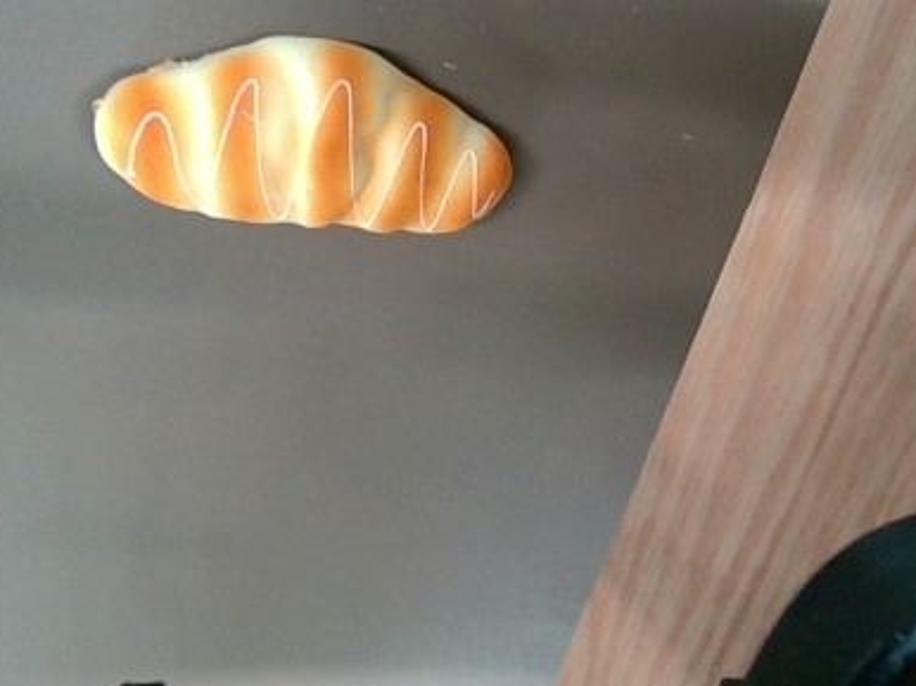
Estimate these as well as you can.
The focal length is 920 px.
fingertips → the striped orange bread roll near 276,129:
7.1 in
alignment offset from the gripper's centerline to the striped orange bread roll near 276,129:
left 2.3 in / up 4.0 in
